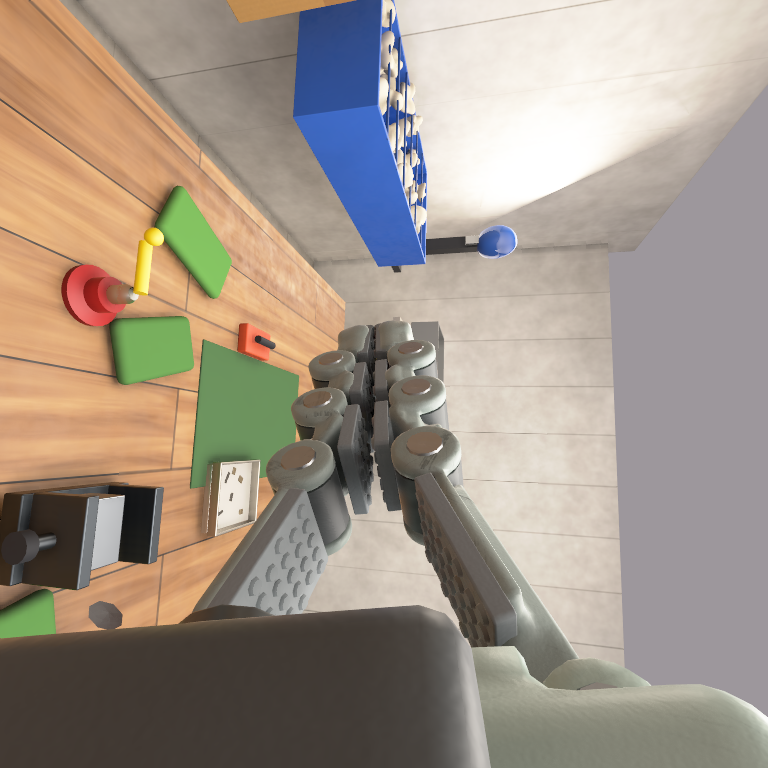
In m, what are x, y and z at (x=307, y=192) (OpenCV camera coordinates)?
(-0.407, -1.019, 2.305)

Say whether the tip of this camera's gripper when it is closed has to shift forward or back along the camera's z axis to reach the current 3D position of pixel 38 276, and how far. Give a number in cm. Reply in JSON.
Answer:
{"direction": "forward", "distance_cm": 33.3}

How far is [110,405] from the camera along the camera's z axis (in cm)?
57.7

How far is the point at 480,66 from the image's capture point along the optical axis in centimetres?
150.4

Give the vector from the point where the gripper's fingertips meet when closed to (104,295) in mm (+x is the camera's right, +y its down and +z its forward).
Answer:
(-337, -103, 376)

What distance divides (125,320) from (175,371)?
115 mm

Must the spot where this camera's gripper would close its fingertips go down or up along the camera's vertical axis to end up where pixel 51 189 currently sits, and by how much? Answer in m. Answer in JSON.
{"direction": "up", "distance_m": 0.219}

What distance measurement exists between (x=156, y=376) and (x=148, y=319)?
0.083 meters

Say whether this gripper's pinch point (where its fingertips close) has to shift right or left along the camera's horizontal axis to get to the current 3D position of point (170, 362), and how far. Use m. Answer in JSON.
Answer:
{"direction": "left", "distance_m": 0.322}

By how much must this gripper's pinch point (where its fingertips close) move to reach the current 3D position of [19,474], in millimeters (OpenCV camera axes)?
(-387, 101, 313)

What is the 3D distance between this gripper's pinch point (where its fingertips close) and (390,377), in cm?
2.9

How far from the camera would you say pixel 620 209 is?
2376mm

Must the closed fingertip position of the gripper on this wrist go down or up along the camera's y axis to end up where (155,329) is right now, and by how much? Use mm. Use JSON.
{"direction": "up", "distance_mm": 75}

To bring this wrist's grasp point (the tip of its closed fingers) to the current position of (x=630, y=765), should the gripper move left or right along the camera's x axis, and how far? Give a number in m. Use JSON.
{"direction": "right", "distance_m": 0.021}

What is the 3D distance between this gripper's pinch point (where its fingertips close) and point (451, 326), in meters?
2.827

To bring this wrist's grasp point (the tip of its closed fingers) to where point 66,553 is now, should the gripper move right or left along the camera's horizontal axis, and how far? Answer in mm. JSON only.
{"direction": "left", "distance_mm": 315}

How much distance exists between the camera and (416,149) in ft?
5.576

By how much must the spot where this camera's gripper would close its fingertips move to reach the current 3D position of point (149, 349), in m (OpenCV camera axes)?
(-0.331, -0.045, 0.466)

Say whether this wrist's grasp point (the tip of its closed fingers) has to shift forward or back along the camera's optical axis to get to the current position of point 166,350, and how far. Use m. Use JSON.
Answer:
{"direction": "forward", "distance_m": 0.500}

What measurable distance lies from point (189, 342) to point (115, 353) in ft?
0.451
